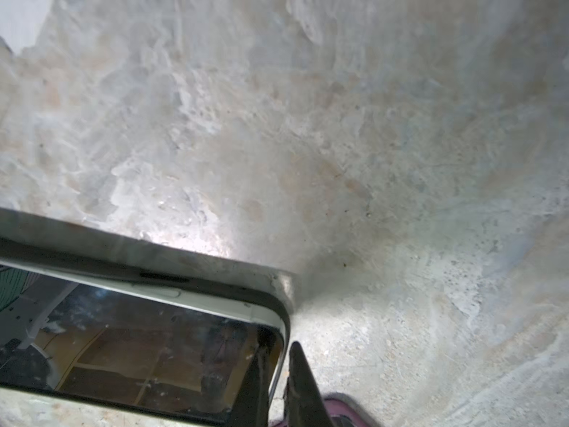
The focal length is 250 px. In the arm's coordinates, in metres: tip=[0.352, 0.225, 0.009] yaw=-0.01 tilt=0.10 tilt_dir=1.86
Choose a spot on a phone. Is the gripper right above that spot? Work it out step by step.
Phone: at (47, 322)
Spot straight below the gripper: (275, 333)
Gap right in the picture ~ -0.099 m
Gap up in the picture ~ 0.001 m
Picture right, in the arm's axes = (cos(yaw), sin(yaw)) = (cos(-0.01), sin(-0.01)) = (1.000, -0.010)
Picture up, in the arm's axes = (-sin(yaw), cos(yaw)) = (0.010, 1.000)
Move = gap right * picture right + gap up * picture up = -0.099 * (1.000, -0.010) + 0.001 * (0.010, 1.000) = (-0.099, 0.002) m
New position = tip + move = (0.352, 0.225) + (-0.099, 0.002) = (0.253, 0.227) m
Length of the move = sqrt((-0.099)**2 + 0.002**2) = 0.099 m
Lined up (within 0.02 m)? 0.099 >= 0.02, so no
